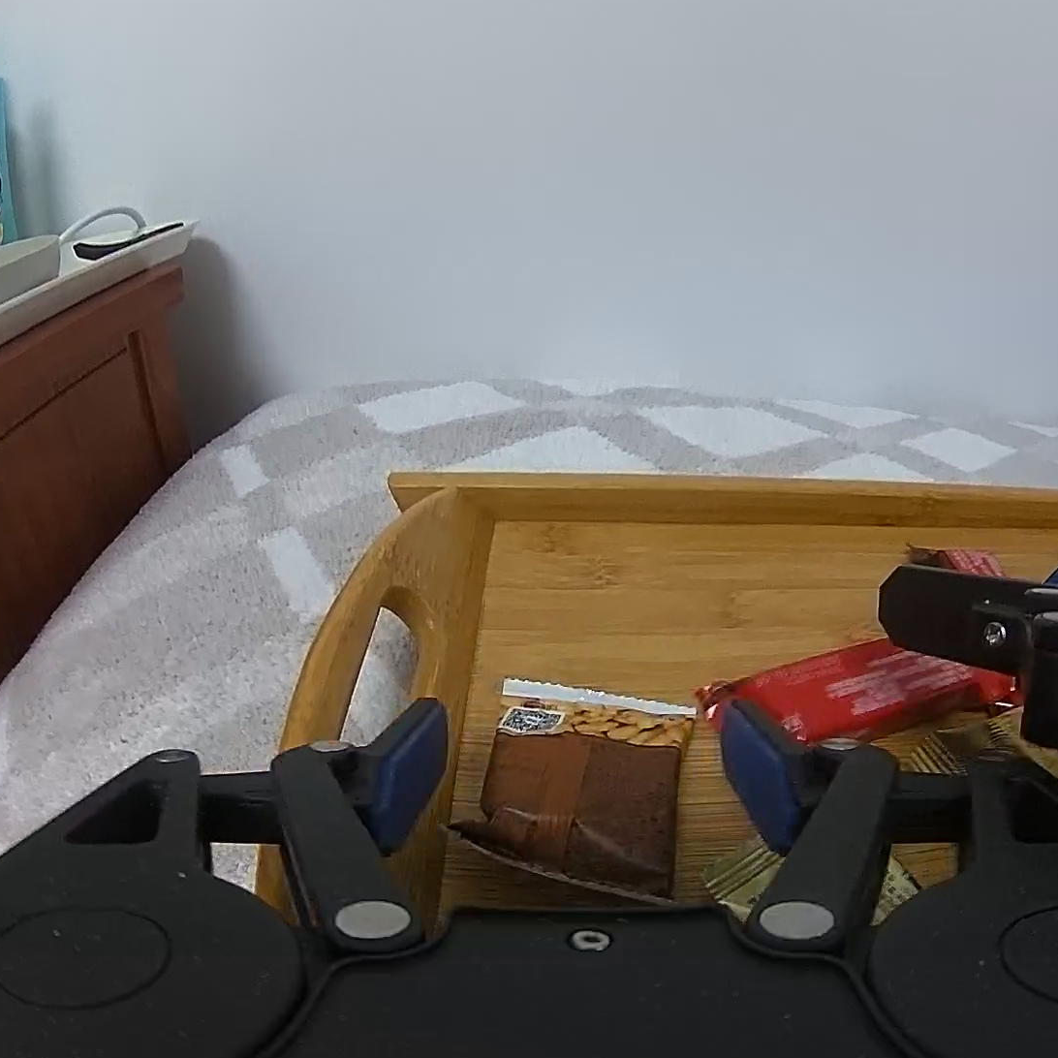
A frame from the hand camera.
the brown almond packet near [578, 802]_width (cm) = 4.6
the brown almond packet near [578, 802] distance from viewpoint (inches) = 6.3
